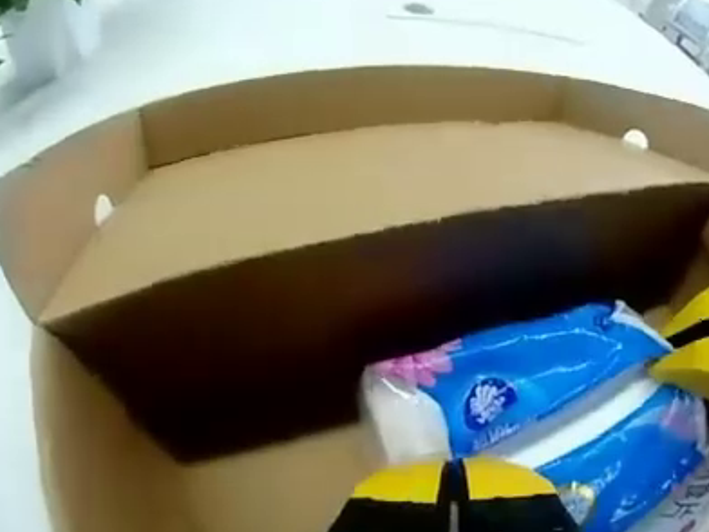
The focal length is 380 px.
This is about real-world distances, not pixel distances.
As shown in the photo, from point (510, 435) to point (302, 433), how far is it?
8.2cm

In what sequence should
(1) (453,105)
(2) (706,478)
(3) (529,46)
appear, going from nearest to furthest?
(2) (706,478) → (1) (453,105) → (3) (529,46)

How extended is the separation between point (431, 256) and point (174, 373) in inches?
3.58

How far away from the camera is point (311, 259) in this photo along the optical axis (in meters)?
0.096

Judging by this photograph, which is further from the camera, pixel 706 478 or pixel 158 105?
pixel 158 105

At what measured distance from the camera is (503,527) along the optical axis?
0.197ft

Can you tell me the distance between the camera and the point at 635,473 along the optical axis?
9.9 centimetres

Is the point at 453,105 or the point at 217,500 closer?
the point at 217,500

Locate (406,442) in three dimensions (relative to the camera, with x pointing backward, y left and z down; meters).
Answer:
(-0.115, -0.015, 0.057)

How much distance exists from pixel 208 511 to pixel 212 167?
153 mm

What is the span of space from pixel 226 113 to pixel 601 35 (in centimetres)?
59.8

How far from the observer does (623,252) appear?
0.454 feet

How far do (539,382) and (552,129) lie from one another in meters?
0.182

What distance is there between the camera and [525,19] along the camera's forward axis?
0.420 metres

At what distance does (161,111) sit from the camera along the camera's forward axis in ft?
0.629

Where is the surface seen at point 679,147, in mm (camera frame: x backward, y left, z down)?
(-156, -184, -76)

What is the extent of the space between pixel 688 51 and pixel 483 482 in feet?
16.195

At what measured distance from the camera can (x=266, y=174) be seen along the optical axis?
152 millimetres

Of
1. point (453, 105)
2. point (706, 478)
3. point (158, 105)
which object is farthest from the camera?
point (453, 105)

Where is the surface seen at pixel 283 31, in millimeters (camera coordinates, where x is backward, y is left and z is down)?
(-340, 89, -239)

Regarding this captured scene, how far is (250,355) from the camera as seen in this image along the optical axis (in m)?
0.118

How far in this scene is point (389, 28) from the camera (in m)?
0.351
